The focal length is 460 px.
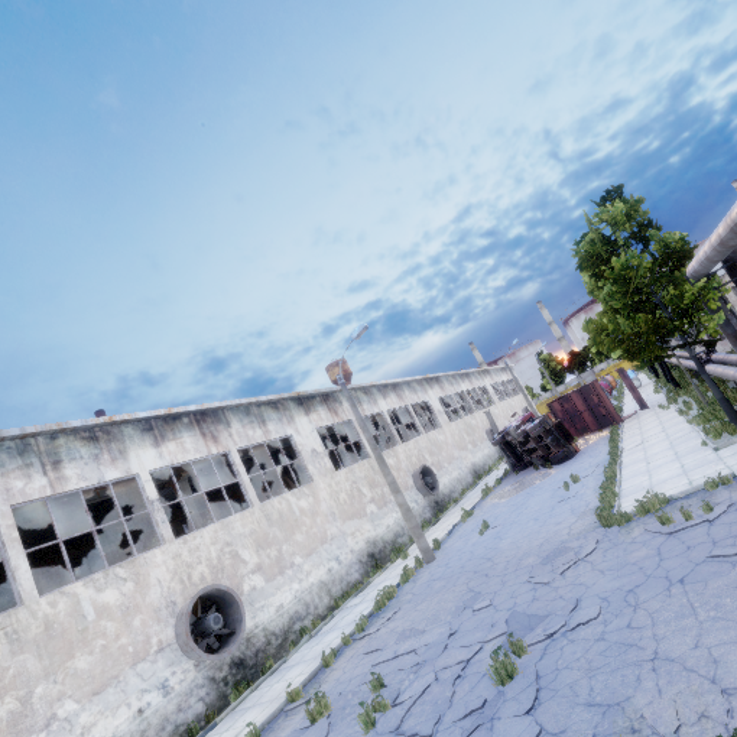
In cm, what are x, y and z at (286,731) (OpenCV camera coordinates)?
(-180, 823, 1062)

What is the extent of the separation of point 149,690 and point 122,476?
639 cm

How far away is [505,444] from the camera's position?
31.8 m

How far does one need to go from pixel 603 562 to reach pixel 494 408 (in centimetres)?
4390

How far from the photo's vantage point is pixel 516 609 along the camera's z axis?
1029cm

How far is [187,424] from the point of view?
756 inches

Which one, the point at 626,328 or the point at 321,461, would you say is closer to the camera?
the point at 626,328

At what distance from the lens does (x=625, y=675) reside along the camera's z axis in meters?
6.27

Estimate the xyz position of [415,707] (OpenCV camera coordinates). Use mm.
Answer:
(893, 6259, 8491)

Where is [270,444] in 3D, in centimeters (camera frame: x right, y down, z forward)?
(-539, 431, 2648)

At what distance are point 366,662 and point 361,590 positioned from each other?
29.4 ft

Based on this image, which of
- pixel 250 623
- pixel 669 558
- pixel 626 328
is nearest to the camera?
pixel 669 558

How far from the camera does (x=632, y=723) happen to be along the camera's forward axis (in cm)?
541

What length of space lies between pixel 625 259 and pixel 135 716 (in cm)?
2032

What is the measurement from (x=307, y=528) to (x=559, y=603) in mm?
13764

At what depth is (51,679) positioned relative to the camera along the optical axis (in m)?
12.1

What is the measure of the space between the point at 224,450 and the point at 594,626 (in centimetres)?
1572

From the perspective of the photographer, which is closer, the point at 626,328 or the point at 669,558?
the point at 669,558

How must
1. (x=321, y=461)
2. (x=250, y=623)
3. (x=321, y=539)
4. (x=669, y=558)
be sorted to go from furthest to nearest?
(x=321, y=461) → (x=321, y=539) → (x=250, y=623) → (x=669, y=558)

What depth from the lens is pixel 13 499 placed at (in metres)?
13.5

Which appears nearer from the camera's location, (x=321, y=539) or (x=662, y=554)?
(x=662, y=554)

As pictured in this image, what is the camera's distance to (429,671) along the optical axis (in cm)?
966

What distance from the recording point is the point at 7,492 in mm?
13534
